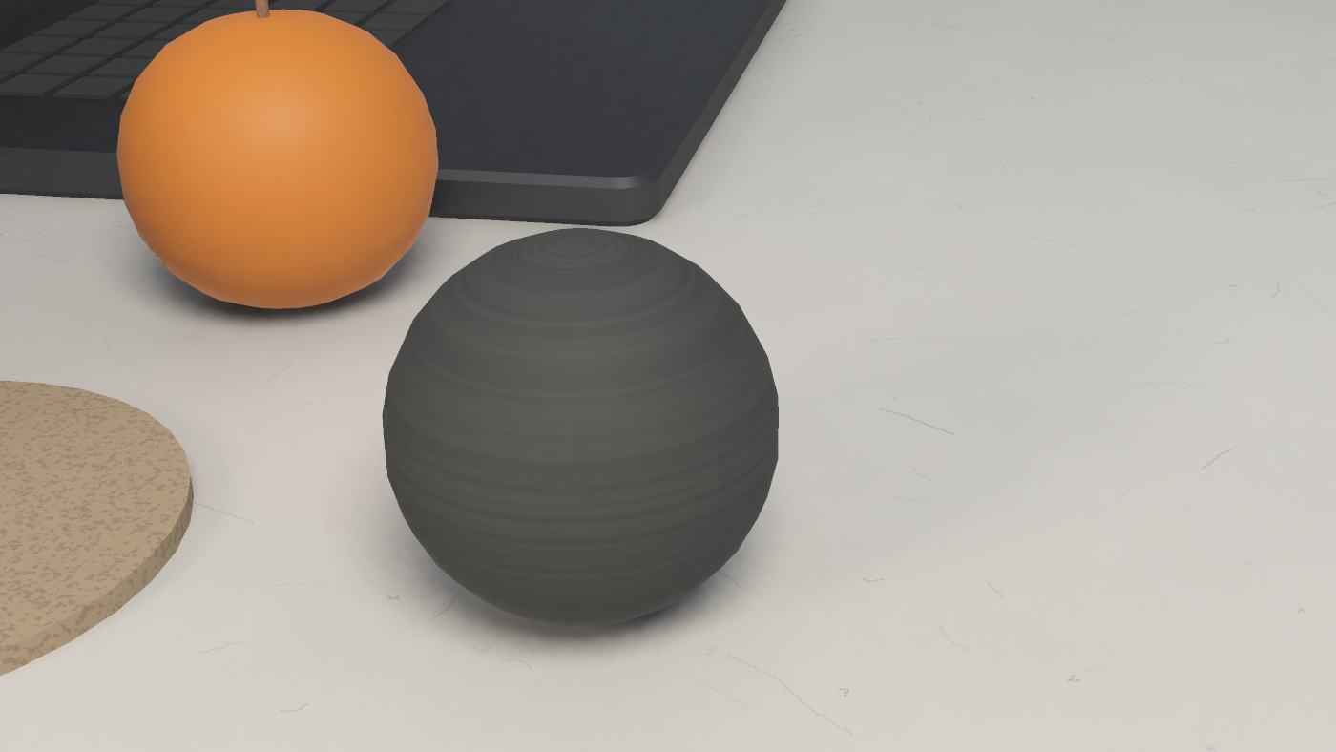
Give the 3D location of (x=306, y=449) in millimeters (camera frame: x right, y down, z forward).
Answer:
(-63, 13, 312)

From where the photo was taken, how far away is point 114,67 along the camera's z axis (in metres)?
0.492

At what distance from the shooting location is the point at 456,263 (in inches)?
15.34

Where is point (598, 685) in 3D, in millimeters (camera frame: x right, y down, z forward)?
(-10, 43, 247)

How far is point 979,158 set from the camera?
44.6 cm

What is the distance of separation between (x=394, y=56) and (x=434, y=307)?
5.16 inches

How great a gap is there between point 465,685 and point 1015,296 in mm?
167

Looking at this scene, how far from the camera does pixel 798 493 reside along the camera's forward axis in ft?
0.965

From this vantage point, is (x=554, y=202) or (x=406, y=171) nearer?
(x=406, y=171)

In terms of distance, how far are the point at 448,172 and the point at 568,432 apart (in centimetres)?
19.5

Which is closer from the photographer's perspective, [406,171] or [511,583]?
[511,583]

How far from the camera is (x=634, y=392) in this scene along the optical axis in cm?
22.9

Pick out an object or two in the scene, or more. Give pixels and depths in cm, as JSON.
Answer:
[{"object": "ball", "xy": [581, 427], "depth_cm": 22.7}]

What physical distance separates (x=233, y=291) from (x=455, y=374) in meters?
0.132

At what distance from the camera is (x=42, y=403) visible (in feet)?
1.056

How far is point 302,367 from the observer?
343 mm

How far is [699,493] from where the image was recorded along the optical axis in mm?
234

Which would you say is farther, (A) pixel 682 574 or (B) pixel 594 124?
(B) pixel 594 124
